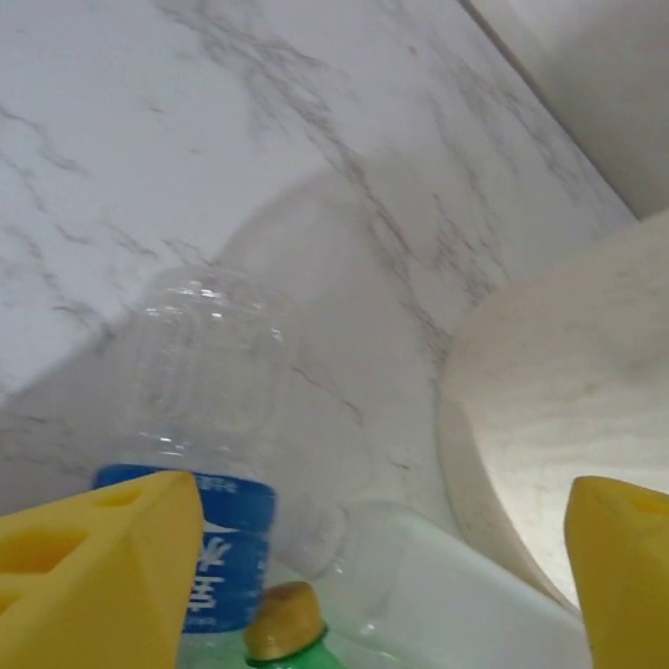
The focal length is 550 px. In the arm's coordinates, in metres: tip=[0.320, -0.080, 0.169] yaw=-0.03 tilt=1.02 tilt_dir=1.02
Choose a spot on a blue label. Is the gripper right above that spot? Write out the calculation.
Blue label: at (239, 508)
Where the gripper would land: (132, 501)
Gap right in the image ≈ 0.016 m
Gap up in the image ≈ -0.002 m
Image right, in the arm's axes = (cos(yaw), sin(yaw)) = (cos(-0.03), sin(-0.03)) = (1.000, -0.030)
Image up, in the arm's axes = (-sin(yaw), cos(yaw)) = (0.030, 1.000)
Move = gap right × image right + gap up × image up = 0.016 × (1.000, -0.030) + (-0.002) × (0.030, 1.000) = (0.016, -0.002) m
Target = tip + move = (0.320, -0.080) + (0.016, -0.002) = (0.336, -0.082) m
Distance to move = √(0.016² + (-0.002)²) = 0.016 m
Lined up (within 0.02 m)? 0.016 < 0.02, so yes
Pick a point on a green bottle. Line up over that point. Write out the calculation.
Green bottle: at (286, 634)
Where the gripper would land: (132, 501)
Gap right in the image ≈ 0.051 m
Gap up in the image ≈ -0.047 m
Image right, in the arm's axes = (cos(yaw), sin(yaw)) = (cos(-0.03), sin(-0.03)) = (1.000, -0.030)
Image up, in the arm's axes = (-sin(yaw), cos(yaw)) = (0.030, 1.000)
Move = gap right × image right + gap up × image up = 0.051 × (1.000, -0.030) + (-0.047) × (0.030, 1.000) = (0.050, -0.049) m
Target = tip + move = (0.320, -0.080) + (0.050, -0.049) = (0.370, -0.129) m
Distance to move = √(0.050² + (-0.049)²) = 0.070 m
Lined up before the move (within 0.02 m)? 0.070 ≥ 0.02, so no
